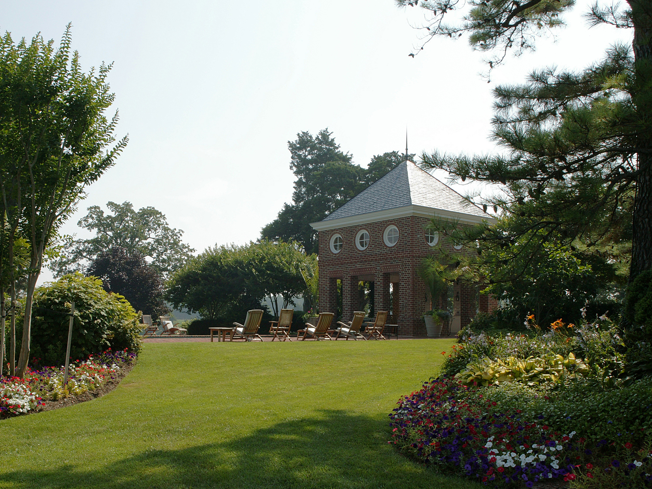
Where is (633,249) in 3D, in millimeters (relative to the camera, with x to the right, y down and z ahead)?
(3820, 66, 7478)

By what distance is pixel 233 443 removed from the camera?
5021 millimetres

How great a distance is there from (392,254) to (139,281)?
18248 mm

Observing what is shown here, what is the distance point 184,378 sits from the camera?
9050 mm

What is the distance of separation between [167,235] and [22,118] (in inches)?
1939

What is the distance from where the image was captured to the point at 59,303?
9.53 m

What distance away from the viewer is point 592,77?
6.75 metres

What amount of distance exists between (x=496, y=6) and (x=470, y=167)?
10.5 ft

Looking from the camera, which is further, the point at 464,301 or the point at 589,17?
the point at 464,301

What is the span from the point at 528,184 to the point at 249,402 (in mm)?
4214

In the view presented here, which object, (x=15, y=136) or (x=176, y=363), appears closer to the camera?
(x=15, y=136)

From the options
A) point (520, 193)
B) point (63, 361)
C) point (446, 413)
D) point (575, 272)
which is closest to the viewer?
point (446, 413)

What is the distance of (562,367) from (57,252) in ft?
22.6

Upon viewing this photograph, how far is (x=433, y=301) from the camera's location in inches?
855

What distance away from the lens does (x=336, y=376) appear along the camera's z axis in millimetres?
9160

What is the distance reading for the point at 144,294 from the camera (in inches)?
1345

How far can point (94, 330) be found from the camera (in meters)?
9.65

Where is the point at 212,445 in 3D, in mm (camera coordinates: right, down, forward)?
(-1024, 1806, 4958)

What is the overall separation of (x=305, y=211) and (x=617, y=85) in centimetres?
4328

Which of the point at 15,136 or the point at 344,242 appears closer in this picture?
the point at 15,136

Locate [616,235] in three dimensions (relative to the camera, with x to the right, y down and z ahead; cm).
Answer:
(420, -13, 867)

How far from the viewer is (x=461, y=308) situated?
2341 cm

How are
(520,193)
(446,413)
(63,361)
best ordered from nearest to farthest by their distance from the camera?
1. (446,413)
2. (520,193)
3. (63,361)
